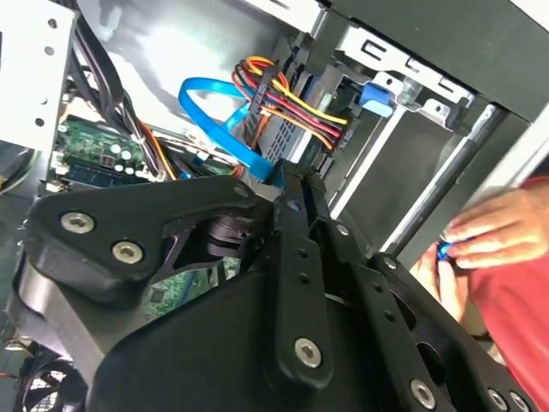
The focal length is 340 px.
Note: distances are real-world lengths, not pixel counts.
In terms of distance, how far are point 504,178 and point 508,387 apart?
45.2 cm

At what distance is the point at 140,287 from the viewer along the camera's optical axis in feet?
0.223

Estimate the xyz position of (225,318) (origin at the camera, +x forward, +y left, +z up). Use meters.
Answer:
(0.070, 0.010, -0.024)

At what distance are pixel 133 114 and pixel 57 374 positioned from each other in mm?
277

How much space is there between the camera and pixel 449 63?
0.154 metres

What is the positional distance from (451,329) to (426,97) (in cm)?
12.9

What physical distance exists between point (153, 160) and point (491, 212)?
0.404 m

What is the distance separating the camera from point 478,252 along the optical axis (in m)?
0.424

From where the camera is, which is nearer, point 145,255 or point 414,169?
point 145,255

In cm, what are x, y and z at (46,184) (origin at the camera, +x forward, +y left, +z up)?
(31.0, 20.8, 1.9)

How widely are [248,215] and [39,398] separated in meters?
0.333

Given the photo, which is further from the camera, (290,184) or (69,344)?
(290,184)

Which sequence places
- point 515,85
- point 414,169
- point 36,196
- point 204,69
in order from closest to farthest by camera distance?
point 515,85, point 414,169, point 204,69, point 36,196

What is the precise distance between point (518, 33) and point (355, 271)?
0.469ft

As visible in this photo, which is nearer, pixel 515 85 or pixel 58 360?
pixel 515 85

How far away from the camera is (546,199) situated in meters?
0.451

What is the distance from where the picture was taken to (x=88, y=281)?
0.064 m

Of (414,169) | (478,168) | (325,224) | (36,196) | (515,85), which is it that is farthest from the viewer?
(36,196)

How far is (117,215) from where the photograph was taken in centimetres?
7.7

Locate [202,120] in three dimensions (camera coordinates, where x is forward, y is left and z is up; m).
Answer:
(0.165, 0.034, 0.041)

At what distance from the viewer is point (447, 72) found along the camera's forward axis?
0.514 ft

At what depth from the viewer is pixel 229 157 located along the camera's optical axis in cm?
27.6

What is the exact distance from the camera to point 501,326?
2.175ft
